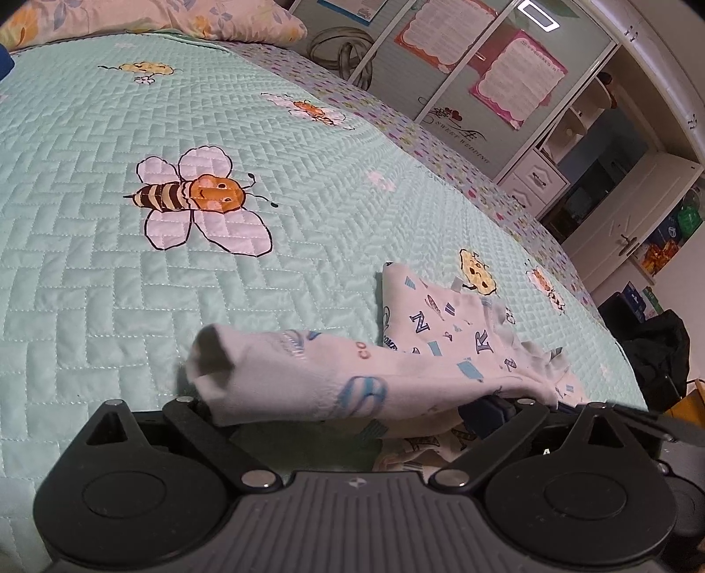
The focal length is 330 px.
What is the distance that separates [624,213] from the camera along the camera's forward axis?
2.16m

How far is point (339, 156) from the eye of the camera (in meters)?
0.42

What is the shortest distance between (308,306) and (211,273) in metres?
0.06

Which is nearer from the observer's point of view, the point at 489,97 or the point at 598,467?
the point at 598,467

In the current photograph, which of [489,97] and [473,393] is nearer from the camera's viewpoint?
[473,393]

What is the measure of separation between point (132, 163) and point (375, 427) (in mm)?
256

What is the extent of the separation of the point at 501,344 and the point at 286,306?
8.23 inches

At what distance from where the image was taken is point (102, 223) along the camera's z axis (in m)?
0.15

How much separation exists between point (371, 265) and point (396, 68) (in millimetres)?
2213

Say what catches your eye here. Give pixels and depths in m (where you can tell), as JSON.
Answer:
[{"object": "black bag", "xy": [656, 352]}, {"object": "small white garment", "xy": [440, 334], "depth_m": 0.238}, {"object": "mint quilted bedspread", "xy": [110, 287], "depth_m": 0.134}]

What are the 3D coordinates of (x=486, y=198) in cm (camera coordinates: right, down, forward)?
(39.7, -32.5, 90.8)

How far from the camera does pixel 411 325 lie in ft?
0.74

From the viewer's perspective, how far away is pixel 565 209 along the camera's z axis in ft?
10.63

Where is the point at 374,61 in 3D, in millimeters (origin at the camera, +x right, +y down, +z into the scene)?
(130, -1669, 1806)

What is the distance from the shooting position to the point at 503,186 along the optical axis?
2.11 m

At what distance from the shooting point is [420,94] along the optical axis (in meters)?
1.89

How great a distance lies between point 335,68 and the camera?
186.0cm

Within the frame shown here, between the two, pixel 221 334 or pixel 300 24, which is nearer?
pixel 221 334
